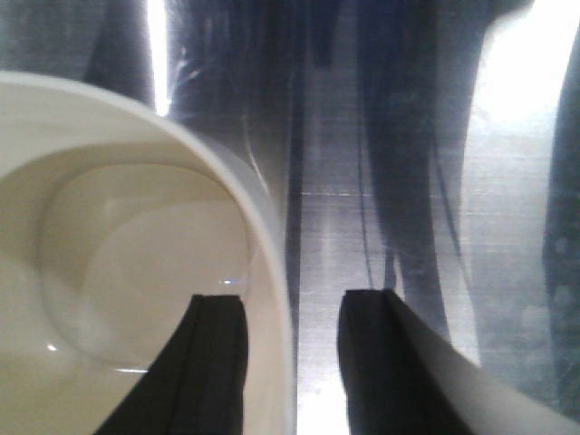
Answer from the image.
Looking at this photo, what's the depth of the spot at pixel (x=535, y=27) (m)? Its depth is about 0.199 m.
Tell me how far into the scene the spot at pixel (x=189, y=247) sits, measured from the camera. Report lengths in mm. About 208 mm from the camera.
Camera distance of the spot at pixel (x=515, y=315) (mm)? 208 mm, roughly.
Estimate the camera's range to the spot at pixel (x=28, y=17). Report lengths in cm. The depth is 20.6 cm.
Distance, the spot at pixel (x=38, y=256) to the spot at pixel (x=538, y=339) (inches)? Just about 9.2 in.
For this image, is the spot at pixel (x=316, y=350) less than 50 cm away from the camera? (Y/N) Y.
